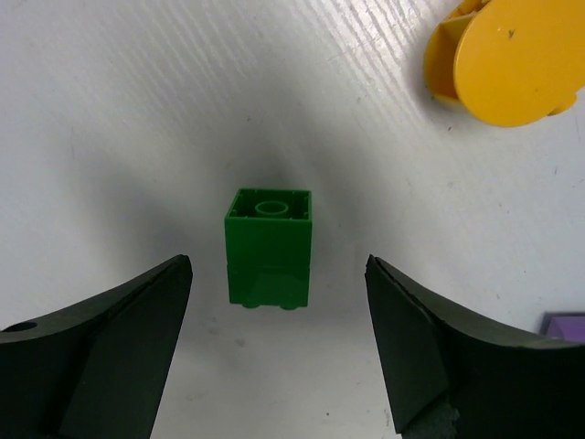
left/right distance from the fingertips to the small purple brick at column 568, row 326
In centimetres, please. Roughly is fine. right 14
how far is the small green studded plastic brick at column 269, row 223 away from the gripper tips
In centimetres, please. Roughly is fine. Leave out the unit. 3
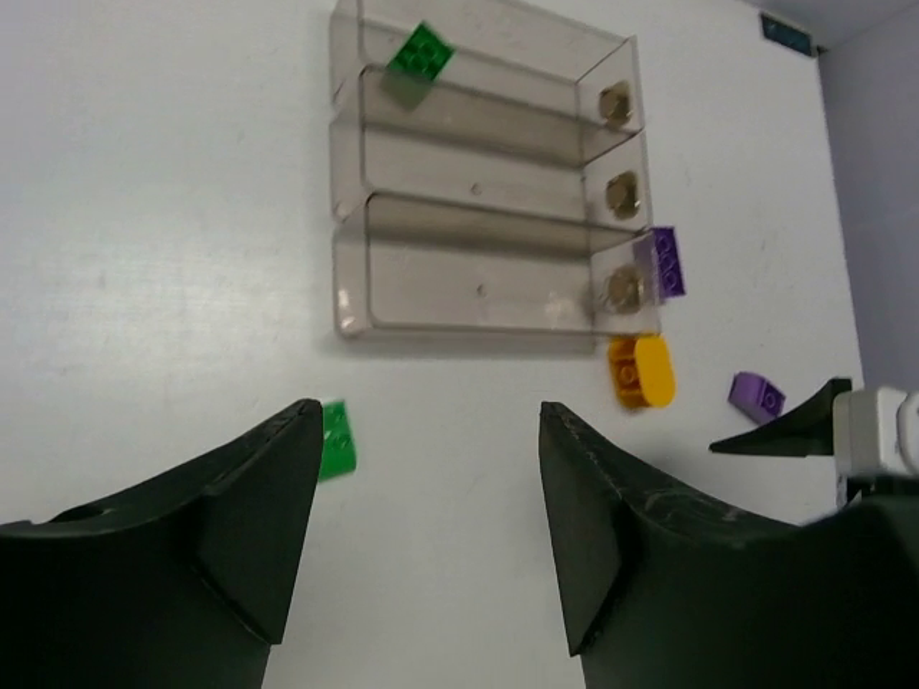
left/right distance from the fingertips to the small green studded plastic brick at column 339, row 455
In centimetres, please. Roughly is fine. left 6
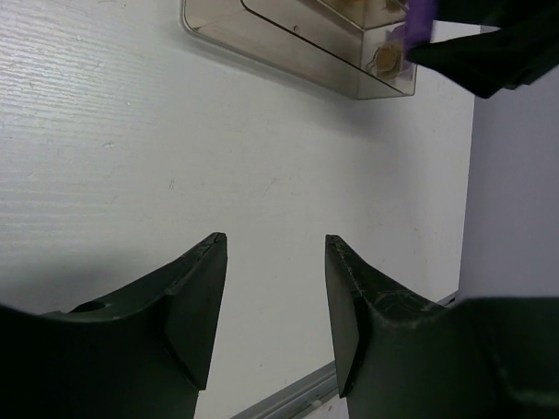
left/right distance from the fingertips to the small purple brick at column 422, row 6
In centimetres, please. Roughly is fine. right 12
